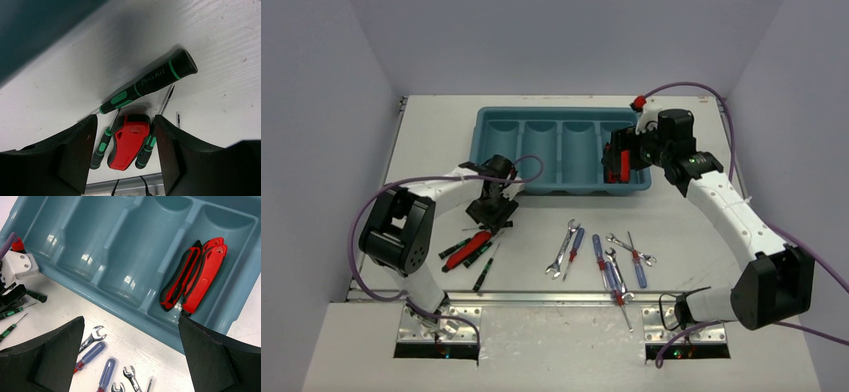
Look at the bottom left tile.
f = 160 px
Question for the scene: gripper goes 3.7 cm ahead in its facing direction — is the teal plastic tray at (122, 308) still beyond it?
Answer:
yes
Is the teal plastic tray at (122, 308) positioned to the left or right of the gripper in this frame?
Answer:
Left!
